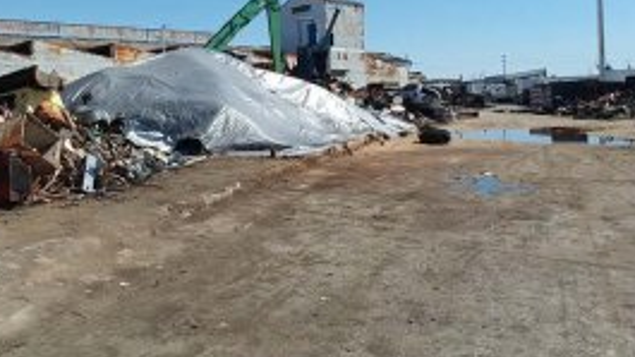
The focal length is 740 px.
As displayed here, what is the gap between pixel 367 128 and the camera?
24522mm

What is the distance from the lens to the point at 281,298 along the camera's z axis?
6653 millimetres

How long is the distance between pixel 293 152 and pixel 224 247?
1011cm

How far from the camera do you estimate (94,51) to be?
2764 centimetres

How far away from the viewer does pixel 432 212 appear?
425 inches

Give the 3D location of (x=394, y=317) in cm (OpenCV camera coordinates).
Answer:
(60, 110, 608)

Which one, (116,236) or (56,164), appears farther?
(56,164)

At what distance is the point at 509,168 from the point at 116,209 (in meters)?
8.76

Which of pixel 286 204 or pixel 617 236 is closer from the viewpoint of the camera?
pixel 617 236

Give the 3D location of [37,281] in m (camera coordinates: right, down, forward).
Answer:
(-2.72, 0.99, 7.07)

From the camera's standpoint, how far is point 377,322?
596cm

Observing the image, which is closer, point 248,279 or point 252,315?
point 252,315

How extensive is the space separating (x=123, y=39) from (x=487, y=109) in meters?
27.5

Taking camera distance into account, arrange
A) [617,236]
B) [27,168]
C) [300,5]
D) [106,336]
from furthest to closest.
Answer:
1. [300,5]
2. [27,168]
3. [617,236]
4. [106,336]

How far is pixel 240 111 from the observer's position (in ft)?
63.5

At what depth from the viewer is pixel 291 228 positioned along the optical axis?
9.77m

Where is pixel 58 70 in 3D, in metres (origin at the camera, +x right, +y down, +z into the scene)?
(-8.84, -3.68, 24.63)

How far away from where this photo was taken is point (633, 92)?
43098mm

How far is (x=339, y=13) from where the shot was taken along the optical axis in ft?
170

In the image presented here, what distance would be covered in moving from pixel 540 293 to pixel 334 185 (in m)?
7.30

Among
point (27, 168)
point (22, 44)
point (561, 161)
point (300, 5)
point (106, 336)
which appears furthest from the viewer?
point (300, 5)

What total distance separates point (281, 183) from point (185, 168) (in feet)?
7.85

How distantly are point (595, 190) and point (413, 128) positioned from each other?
15426mm
